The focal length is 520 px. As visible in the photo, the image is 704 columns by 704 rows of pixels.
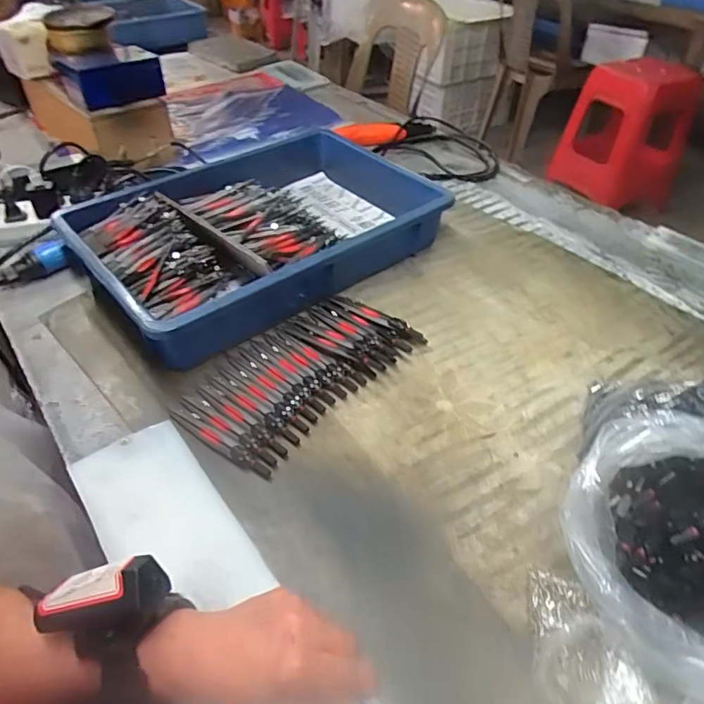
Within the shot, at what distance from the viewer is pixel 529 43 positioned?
1.987 m

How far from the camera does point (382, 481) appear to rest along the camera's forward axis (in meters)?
0.457

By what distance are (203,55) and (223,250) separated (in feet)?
2.870

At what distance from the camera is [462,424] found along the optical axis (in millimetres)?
501

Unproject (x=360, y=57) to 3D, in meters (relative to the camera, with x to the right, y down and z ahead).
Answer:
(0.027, -0.892, 1.560)

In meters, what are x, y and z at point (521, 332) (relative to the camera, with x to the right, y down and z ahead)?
(0.196, -0.022, 0.596)

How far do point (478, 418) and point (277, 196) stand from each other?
0.380 meters

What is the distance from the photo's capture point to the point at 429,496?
0.445 meters

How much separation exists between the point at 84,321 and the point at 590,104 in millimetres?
1770

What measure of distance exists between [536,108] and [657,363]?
190.5 cm

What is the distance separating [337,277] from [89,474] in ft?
1.072

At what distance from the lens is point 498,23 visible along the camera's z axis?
1.975 m

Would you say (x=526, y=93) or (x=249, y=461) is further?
(x=526, y=93)

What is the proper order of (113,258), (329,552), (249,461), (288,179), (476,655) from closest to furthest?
(476,655) → (329,552) → (249,461) → (113,258) → (288,179)

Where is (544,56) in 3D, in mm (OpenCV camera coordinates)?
(766, -1174, 2048)

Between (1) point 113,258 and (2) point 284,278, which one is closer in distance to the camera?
(2) point 284,278

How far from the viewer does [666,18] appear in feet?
6.032

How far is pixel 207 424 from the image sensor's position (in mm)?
487

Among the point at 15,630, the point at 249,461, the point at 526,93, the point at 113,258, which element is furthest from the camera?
the point at 526,93

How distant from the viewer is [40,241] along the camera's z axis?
66.5 centimetres

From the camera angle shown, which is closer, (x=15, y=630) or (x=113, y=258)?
(x=15, y=630)

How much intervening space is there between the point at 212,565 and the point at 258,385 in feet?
0.593

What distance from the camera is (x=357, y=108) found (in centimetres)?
107.2
